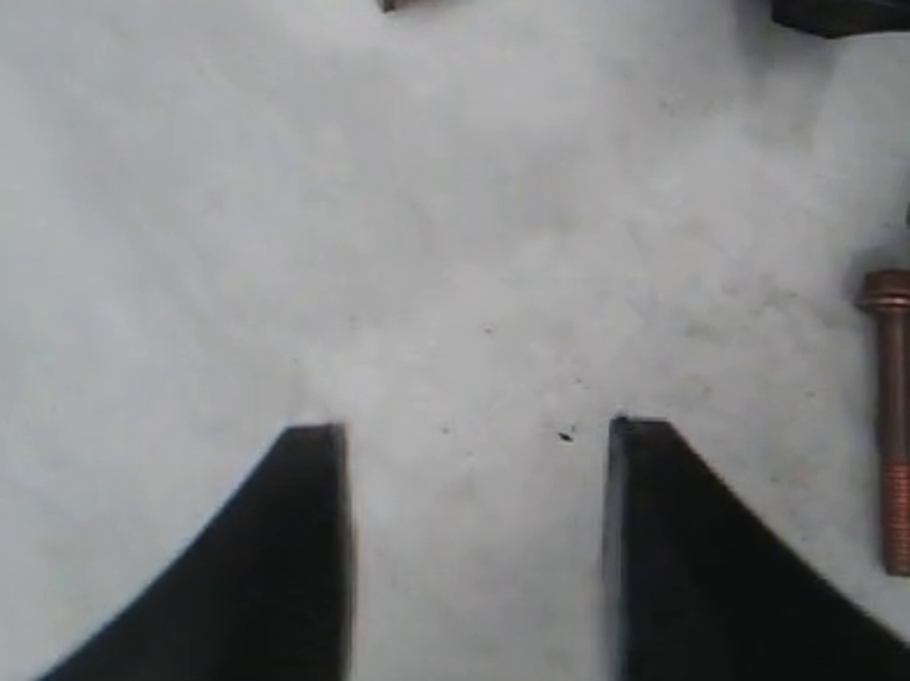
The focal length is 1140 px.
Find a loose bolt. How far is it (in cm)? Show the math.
Position in the image: (894, 418)
Endpoints: (893, 269), (893, 575)
Size in the image = 575 - 269 = 306 px
Physical size ≈ 7.4 cm
Depth = focal length × physical size / size in the image = 1140 × 7.4 / 306 = 27.6 cm
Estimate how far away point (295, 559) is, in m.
0.09
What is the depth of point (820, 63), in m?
0.32
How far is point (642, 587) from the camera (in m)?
0.10
